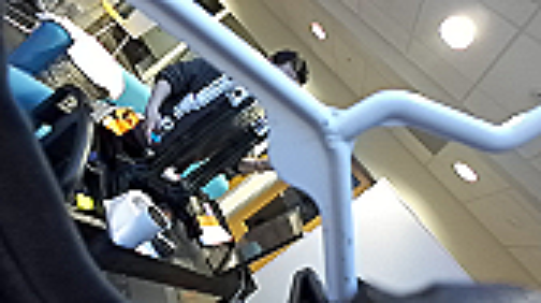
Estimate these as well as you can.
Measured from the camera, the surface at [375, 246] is 6.5 ft away.
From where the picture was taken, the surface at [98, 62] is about 5.8 ft away.
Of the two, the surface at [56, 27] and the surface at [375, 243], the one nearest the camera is the surface at [56, 27].
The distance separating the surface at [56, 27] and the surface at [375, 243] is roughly 7.6 ft.
